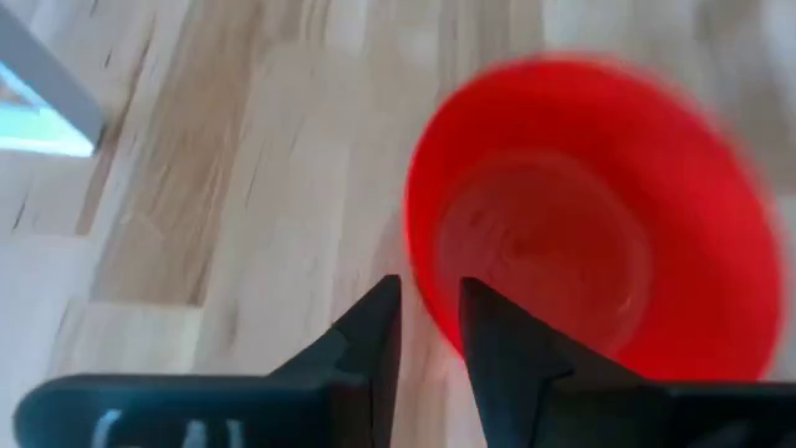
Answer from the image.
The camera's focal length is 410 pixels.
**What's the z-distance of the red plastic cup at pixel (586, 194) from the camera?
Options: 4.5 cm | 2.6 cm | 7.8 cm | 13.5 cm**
13.5 cm

